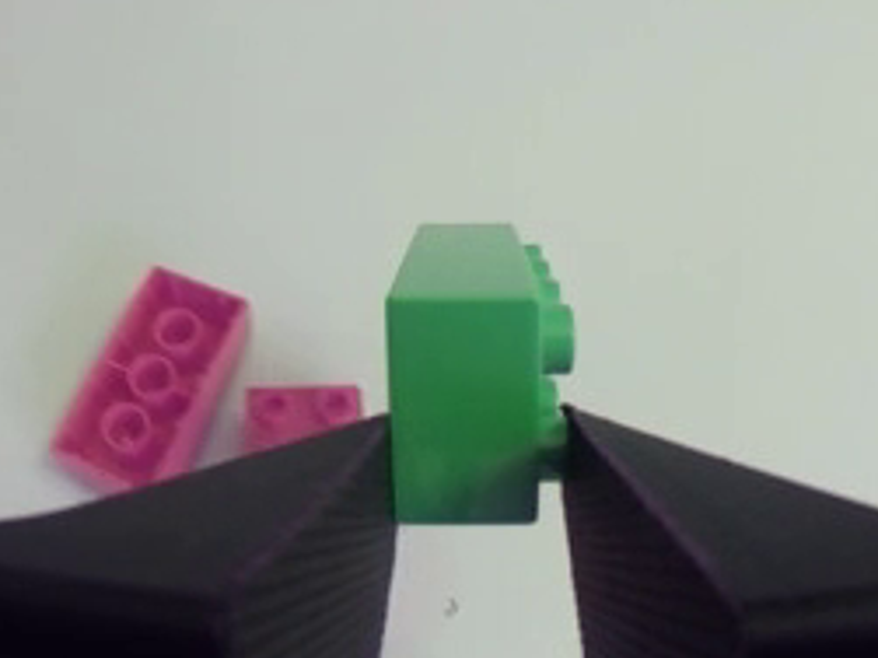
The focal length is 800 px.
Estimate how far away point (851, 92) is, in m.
0.374
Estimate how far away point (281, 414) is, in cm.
19.4
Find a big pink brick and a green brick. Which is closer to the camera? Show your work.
Big pink brick: pixel (131, 432), depth ≈ 18.7 cm
Green brick: pixel (473, 313), depth ≈ 10.8 cm
Compare the depths: 10.8 < 18.7
Answer: green brick
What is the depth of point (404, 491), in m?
0.107
